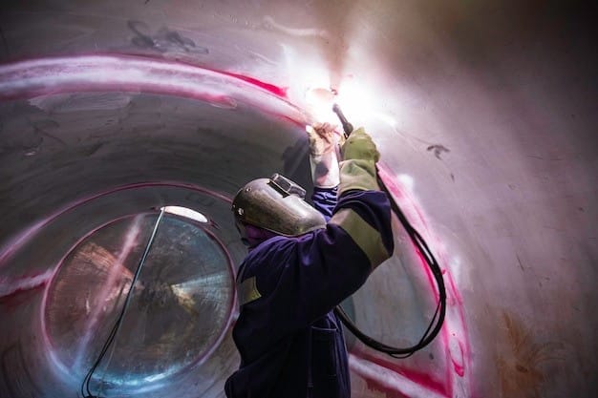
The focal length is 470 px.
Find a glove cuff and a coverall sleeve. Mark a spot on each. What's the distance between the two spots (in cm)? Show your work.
Glove cuff: at (325, 170), depth ≈ 184.8 cm
Coverall sleeve: at (318, 264), depth ≈ 129.7 cm
Offset across the image ≈ 29.7 cm
Depth offset = 184.8 − 129.7 = 55.1 cm
Distance = √(offset across the image² + depth offset²) = √(29.7² + 55.1²) = 62.6 cm
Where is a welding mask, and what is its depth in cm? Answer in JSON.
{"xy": [276, 207], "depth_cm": 166.8}
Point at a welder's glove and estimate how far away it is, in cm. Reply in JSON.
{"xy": [358, 163], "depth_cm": 148.2}
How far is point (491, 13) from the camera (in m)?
1.143
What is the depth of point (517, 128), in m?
1.228
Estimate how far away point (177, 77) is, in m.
1.641
